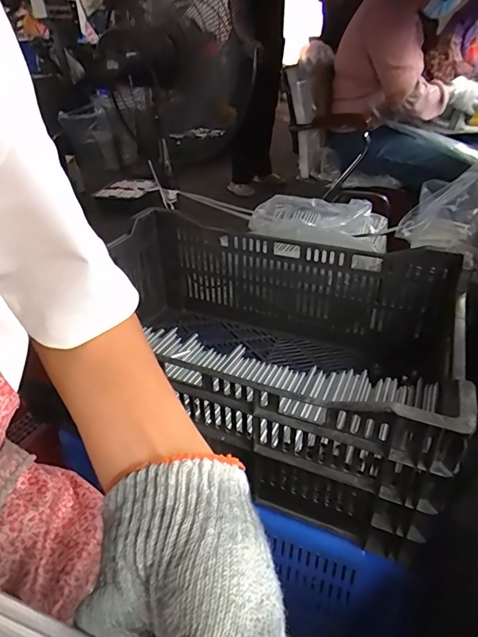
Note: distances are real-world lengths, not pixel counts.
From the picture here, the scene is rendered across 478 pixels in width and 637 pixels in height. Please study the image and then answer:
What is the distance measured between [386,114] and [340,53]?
12.11 inches

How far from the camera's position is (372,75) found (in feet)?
4.756

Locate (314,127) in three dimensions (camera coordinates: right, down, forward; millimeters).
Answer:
(288, -729, 1636)

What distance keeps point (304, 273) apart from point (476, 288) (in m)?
0.478

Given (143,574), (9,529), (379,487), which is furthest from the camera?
(379,487)

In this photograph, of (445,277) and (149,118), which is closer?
(445,277)

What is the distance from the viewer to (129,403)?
9.02 inches

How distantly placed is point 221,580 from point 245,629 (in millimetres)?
16

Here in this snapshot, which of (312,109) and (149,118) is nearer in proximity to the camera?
(149,118)

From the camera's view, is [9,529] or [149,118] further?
[149,118]

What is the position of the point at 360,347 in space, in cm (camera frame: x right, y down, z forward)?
(23.6, 5.6, 83.2)

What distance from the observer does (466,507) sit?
2.715 feet

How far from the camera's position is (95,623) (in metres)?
0.158

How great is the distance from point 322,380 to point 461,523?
0.459m

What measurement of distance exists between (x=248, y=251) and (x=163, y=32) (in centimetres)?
69.0

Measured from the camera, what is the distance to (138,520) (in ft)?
0.571

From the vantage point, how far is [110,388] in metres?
0.238

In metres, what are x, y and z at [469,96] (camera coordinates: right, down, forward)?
(1.077, -1.033, 1.996)

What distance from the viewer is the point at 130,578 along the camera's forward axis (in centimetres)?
16.1

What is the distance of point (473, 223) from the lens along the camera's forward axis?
1.045m

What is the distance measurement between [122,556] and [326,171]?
164.9cm

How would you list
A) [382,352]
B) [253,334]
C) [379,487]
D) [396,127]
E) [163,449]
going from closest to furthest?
[163,449] → [379,487] → [382,352] → [253,334] → [396,127]

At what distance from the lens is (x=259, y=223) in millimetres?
1210
